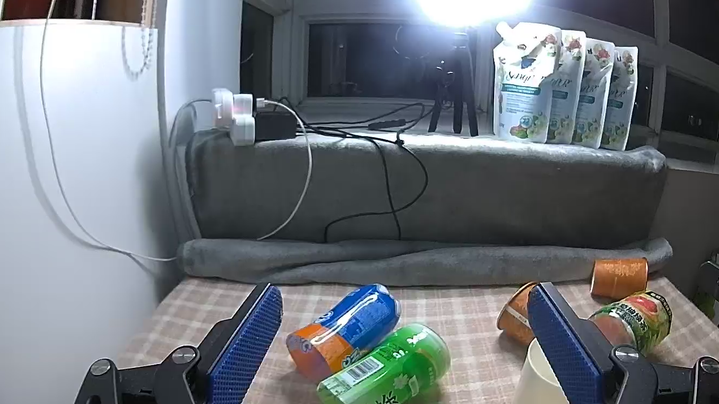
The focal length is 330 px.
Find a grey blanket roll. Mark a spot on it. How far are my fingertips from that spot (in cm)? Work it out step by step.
Where the fingertips would meet: pixel (404, 280), depth ≈ 13.1 cm
Grey blanket roll: pixel (355, 262), depth ≈ 45.1 cm
Ahead = object depth - fingertip depth = 45.1 - 13.1 = 32.0 cm
Right of the fingertips ≈ -6.8 cm
Down from the fingertips ≈ 6.0 cm
Distance = √(ahead² + right² + down²) = √(32.0² + (-6.8)² + 6.0²) = 33.3 cm
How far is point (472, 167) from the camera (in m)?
0.452
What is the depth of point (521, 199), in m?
0.469
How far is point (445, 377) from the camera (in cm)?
30.2
